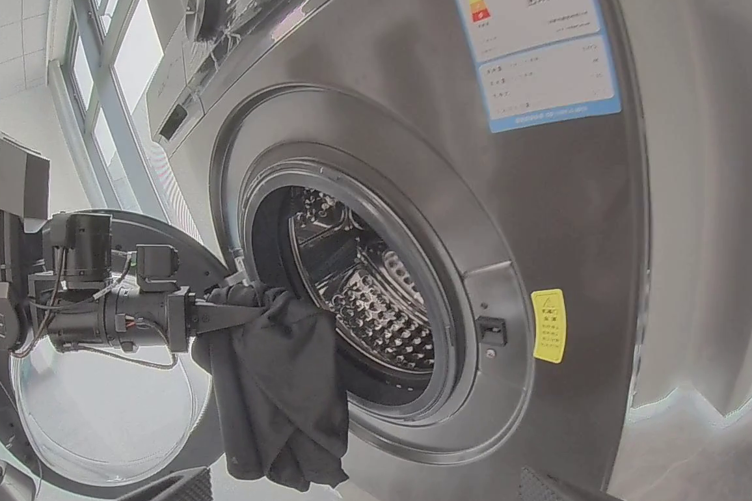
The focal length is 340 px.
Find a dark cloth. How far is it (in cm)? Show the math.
Pixel: (280, 393)
Opposite edges: (215, 397), (339, 376)
Apparent size = √((339 − 215)² + (397 − 376)²) = 126 px
Actual size ≈ 13.0 cm
Distance = focal length × actual size ÷ apparent size = 340 × 13.0 ÷ 126 = 35.1 cm
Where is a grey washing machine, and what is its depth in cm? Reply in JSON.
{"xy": [397, 119], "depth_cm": 19.7}
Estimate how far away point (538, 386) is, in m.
0.23
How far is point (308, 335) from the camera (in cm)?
33.4
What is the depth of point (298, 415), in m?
0.33
